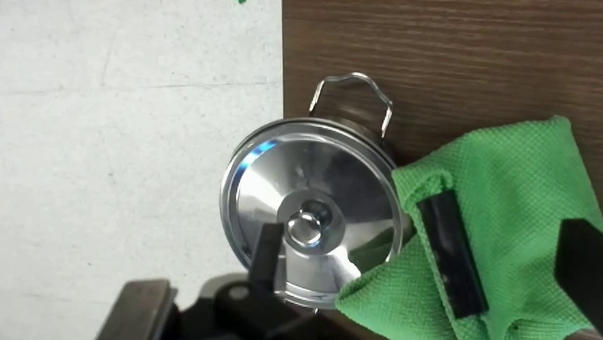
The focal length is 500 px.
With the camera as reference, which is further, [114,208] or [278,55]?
[114,208]

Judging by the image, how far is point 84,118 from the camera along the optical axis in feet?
4.144

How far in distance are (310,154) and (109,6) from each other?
1.031m

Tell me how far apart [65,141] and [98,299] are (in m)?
0.469

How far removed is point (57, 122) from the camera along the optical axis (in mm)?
1295

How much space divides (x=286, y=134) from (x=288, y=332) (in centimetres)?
16.7

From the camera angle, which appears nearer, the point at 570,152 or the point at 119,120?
the point at 570,152

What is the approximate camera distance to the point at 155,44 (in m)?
1.125

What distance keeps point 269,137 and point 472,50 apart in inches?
4.26

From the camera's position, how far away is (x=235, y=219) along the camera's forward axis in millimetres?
278

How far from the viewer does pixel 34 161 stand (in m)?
1.366

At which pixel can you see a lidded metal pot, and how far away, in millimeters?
[319,202], 262 millimeters

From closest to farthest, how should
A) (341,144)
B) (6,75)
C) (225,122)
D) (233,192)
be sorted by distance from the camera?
(341,144)
(233,192)
(225,122)
(6,75)

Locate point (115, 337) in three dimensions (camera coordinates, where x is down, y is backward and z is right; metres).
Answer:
(0.032, -0.099, -0.036)

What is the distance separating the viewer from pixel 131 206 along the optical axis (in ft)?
4.295

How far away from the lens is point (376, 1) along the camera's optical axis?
248 mm

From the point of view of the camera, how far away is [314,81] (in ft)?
0.897

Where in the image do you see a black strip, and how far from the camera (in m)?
[453, 255], 0.208 m

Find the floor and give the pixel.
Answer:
(107, 164)

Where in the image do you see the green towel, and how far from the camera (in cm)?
[526, 191], 20.2 cm

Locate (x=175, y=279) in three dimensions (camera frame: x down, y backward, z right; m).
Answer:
(0.290, -1.346, -0.330)
